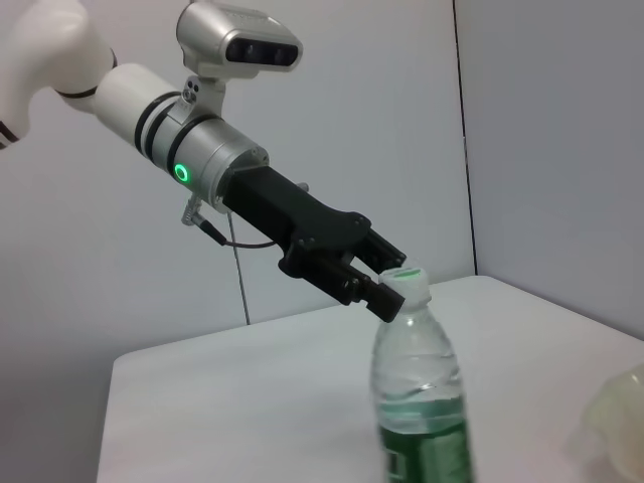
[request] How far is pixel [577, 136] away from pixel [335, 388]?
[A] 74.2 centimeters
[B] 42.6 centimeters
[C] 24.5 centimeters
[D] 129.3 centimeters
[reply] [B] 42.6 centimeters
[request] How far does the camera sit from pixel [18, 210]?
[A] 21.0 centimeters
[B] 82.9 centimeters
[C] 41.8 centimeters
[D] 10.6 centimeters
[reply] [B] 82.9 centimeters
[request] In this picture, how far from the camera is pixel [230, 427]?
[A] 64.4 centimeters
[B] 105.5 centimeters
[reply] [A] 64.4 centimeters
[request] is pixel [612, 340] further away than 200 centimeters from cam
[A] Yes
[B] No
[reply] [B] No
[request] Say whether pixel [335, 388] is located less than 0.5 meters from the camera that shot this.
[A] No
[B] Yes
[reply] [A] No
